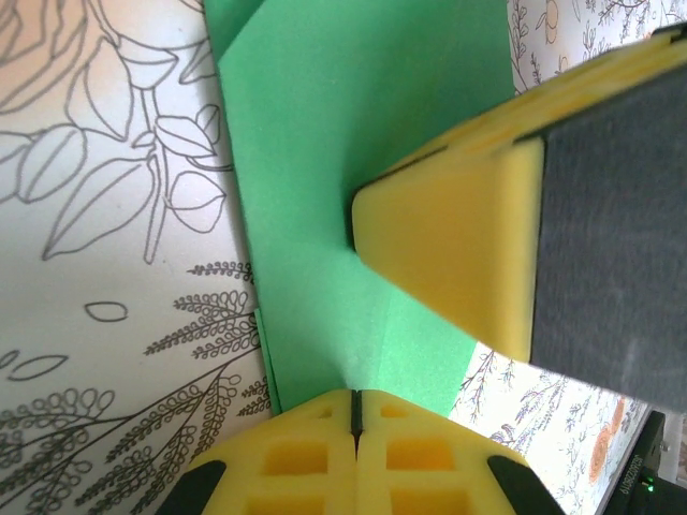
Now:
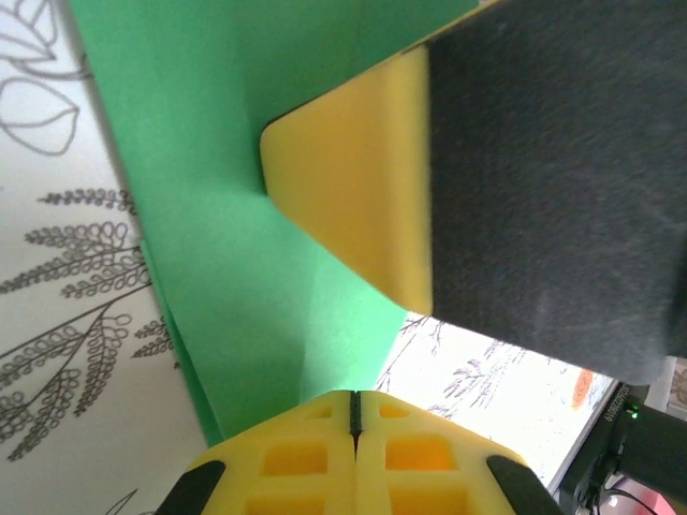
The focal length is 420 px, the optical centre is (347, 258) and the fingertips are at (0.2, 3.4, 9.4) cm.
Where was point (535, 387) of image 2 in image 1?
[557, 455]
